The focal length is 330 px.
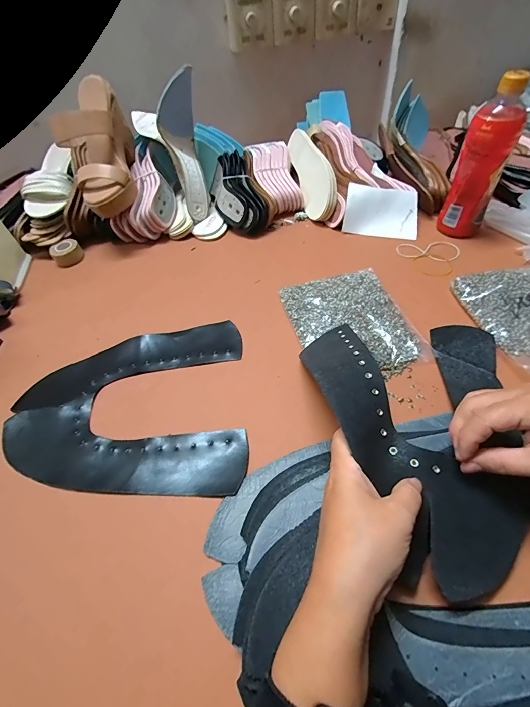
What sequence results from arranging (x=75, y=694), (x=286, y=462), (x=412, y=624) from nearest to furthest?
1. (x=412, y=624)
2. (x=286, y=462)
3. (x=75, y=694)

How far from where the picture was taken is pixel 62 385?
1.383 ft

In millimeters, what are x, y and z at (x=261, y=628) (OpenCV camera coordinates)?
(-3, 194, 234)

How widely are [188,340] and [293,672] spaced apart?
350mm

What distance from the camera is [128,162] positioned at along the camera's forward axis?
0.625 m

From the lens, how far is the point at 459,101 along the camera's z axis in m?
0.761

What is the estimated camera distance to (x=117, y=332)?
1.589 ft

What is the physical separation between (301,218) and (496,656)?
0.614 metres

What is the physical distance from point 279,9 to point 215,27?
0.418 ft

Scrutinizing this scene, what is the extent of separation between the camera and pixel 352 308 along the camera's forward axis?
442mm

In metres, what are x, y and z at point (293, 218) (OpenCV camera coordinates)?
(0.053, -0.255, 0.626)

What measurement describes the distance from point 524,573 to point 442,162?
0.701 metres

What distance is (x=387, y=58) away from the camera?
737 millimetres

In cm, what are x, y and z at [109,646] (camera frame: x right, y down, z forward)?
(-23.6, 44.4, 50.3)

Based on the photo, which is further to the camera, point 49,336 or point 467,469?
point 49,336

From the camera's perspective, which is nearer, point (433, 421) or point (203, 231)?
point (433, 421)

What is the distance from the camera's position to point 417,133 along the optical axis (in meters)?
0.657

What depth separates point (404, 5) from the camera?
25.14 inches

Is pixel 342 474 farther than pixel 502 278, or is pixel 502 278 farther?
pixel 502 278

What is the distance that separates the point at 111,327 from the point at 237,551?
357mm

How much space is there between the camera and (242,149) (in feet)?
2.129

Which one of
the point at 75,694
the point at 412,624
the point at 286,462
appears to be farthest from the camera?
the point at 75,694

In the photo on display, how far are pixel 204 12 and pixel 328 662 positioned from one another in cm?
94.5
